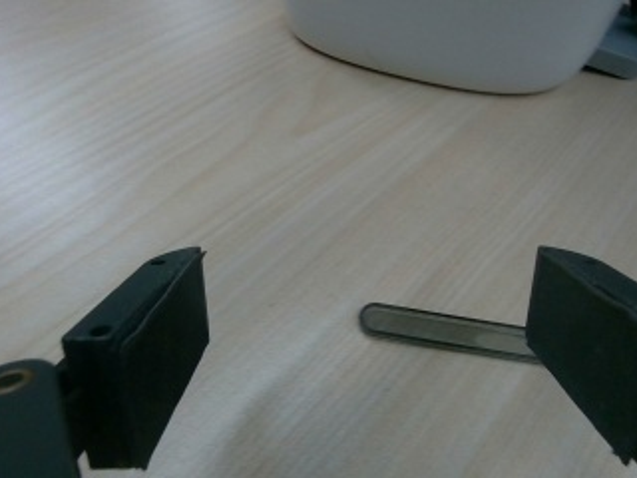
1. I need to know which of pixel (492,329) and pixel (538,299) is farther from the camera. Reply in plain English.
Ranking pixel (492,329) and pixel (538,299) by depth, the farther comes out as pixel (492,329).
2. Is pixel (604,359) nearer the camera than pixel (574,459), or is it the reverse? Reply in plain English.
In this photo, of pixel (604,359) and pixel (574,459), the one closer to the camera is pixel (604,359).
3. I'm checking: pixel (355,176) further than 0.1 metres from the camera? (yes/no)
Yes.
